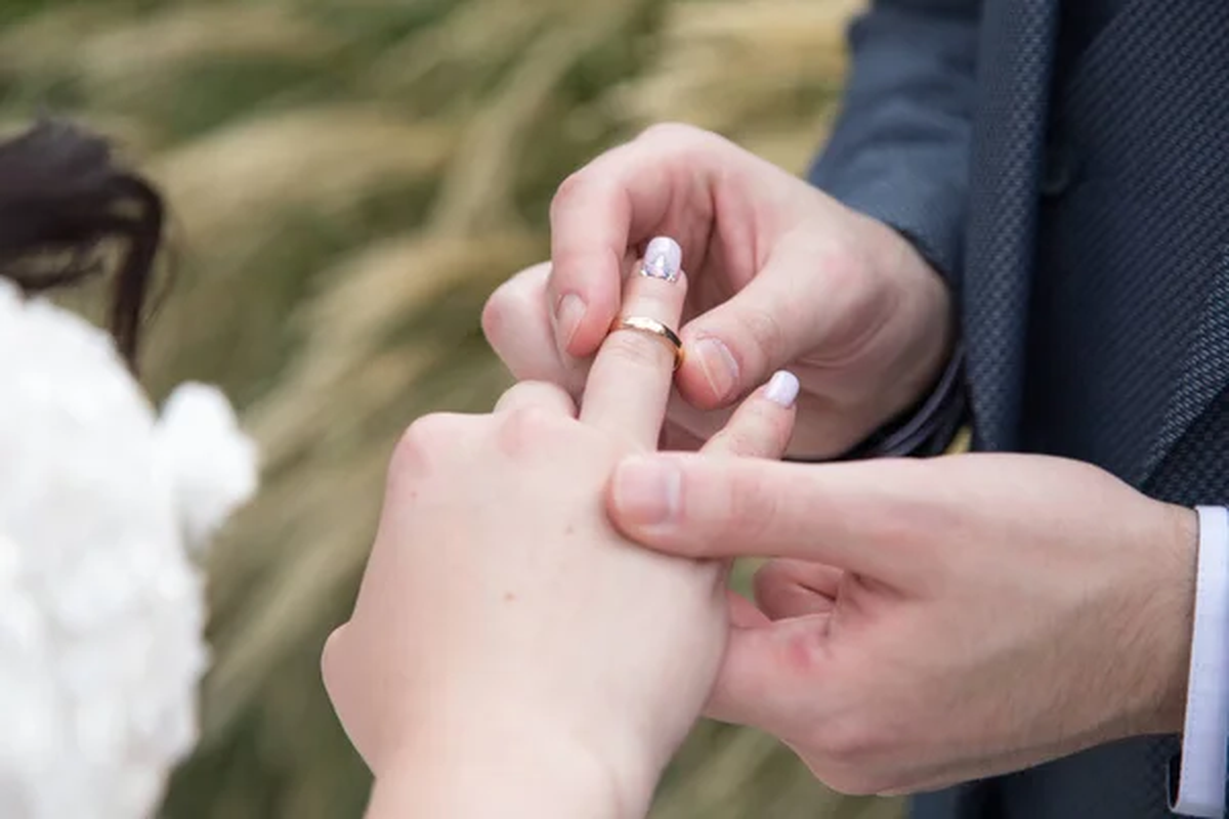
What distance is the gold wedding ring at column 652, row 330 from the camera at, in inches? 22.7 inches
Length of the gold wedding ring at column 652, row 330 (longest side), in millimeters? 19 millimeters
